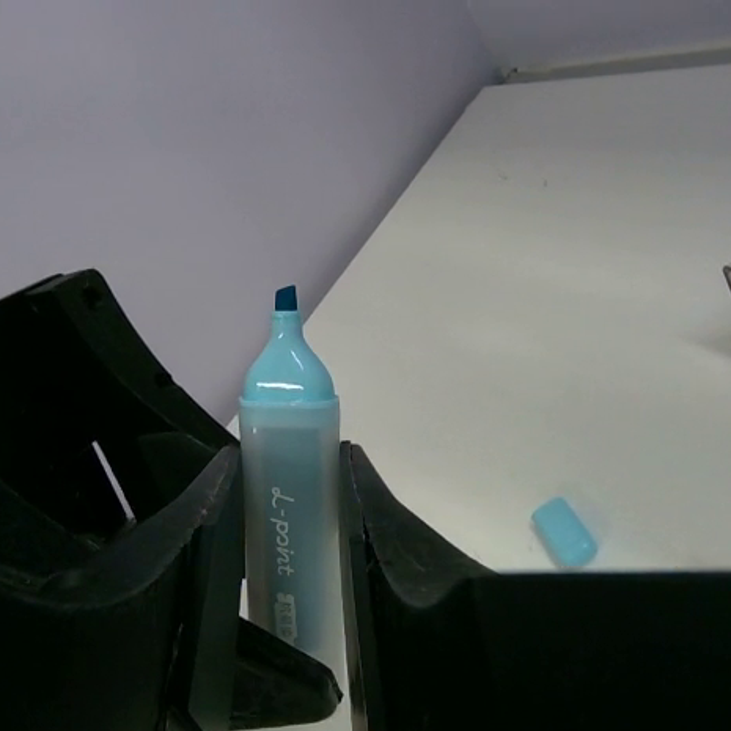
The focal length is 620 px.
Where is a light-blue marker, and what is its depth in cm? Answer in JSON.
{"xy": [290, 412], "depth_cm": 13.7}
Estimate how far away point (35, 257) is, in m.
0.559
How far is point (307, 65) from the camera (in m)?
0.630
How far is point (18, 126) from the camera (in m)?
0.520
